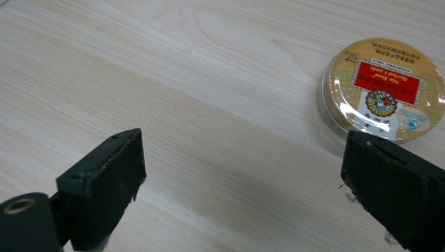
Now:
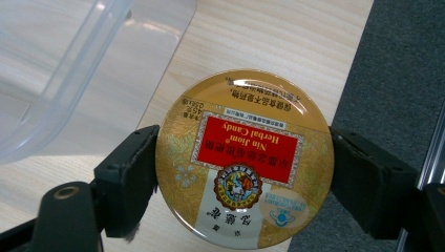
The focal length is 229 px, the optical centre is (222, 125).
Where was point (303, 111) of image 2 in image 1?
moved
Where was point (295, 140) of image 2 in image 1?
moved
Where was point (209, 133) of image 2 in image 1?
moved
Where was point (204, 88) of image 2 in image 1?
moved
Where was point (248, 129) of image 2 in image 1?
moved
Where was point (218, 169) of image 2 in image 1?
moved
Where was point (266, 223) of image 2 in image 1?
moved
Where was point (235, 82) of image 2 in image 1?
moved
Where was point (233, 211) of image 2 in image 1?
moved
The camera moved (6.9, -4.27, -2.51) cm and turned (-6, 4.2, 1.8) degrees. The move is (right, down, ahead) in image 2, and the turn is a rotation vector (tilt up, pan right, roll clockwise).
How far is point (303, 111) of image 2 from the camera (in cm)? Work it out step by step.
Match in image 1: it moved, so can't triangulate
Estimated depth ≈ 7.8 cm
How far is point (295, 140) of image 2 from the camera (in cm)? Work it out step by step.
Match in image 1: it moved, so can't triangulate
Estimated depth ≈ 7.7 cm
